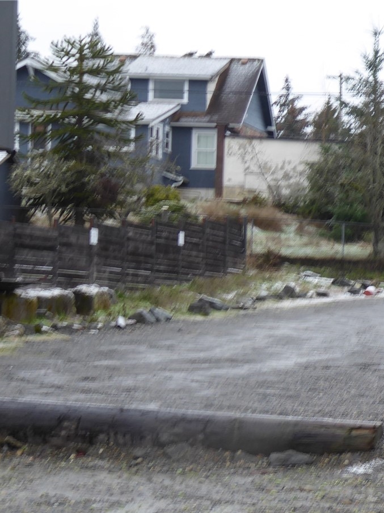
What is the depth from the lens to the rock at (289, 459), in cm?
1330.0
